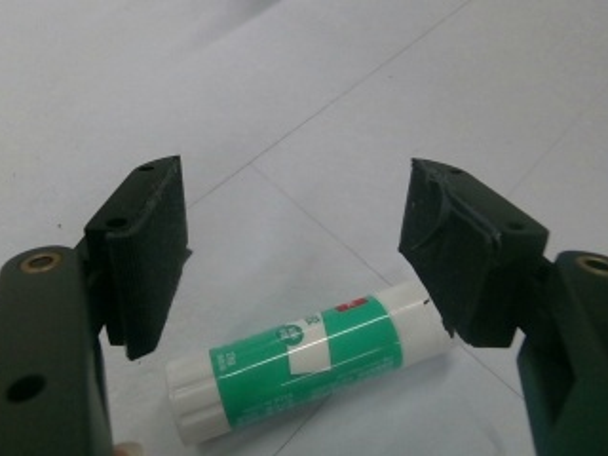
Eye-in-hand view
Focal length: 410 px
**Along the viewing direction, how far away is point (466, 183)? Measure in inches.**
3.8

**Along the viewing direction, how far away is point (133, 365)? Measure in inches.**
5.6

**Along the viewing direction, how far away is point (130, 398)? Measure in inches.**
5.4

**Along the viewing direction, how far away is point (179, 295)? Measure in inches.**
6.1

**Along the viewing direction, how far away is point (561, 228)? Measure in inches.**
7.3

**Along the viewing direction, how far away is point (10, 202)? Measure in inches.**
6.7

